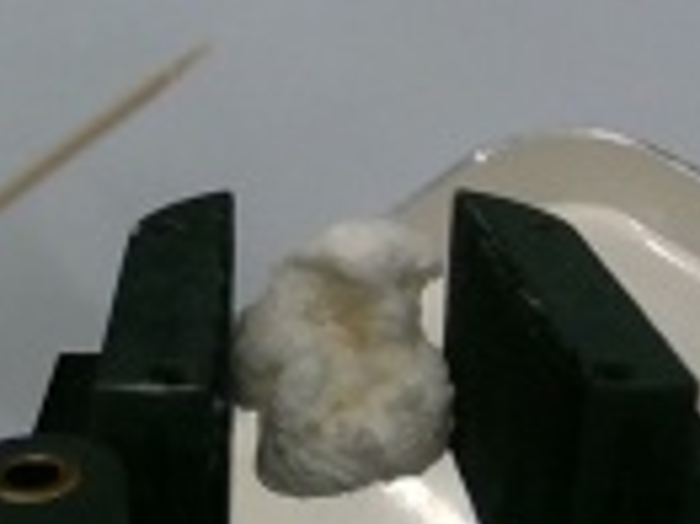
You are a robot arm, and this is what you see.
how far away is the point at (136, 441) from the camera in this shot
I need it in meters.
The camera is 0.075 meters from the point at (136, 441).
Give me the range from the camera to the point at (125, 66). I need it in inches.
About 15.1 inches from the camera.
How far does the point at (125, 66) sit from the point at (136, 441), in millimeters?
323 millimeters
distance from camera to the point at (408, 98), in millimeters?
It's roughly 329 millimeters from the lens.
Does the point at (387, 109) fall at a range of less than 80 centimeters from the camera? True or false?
true
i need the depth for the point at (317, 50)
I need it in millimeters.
Its depth is about 358 millimeters.
